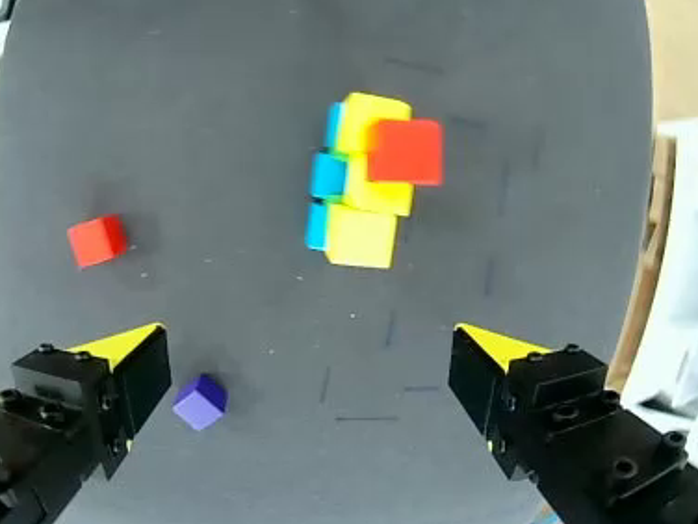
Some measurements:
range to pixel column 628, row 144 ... 13.1 inches.
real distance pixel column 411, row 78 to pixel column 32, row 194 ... 13.0 inches.
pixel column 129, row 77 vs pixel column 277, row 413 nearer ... Pixel column 129, row 77.
